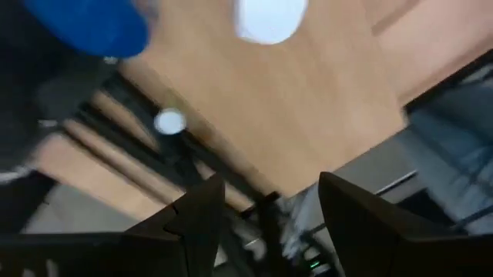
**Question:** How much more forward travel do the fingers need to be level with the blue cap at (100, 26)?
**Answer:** 56 millimeters.

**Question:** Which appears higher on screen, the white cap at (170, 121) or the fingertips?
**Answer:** The white cap at (170, 121).

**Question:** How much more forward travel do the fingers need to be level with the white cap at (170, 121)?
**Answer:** 148 millimeters.

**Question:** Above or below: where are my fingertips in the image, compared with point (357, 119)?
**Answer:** Below.

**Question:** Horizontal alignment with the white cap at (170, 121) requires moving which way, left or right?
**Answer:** Left.

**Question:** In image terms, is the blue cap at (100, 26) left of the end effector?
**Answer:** Yes.

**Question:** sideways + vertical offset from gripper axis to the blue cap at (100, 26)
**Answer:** 94 millimeters to the left, 68 millimeters up.

